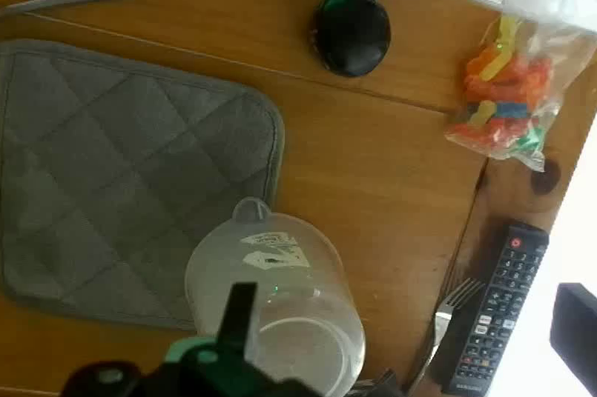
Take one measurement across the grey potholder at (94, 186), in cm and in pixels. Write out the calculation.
Physical span ~ 20.8 cm
Endpoints: (75, 314), (115, 57)
Span in the image = sqrt((115 - 75)**2 + (314 - 57)**2) = 260 px
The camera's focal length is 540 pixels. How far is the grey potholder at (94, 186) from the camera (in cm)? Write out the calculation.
Depth = focal length * physical span / span in the image = 540 * 20.8 / 260 = 43.2 cm
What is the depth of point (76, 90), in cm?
39.3
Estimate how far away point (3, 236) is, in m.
0.421
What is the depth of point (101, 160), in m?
0.410
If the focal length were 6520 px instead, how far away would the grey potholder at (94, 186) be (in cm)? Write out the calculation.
Depth = focal length * physical span / span in the image = 6520 * 20.8 / 260 = 521.6 cm
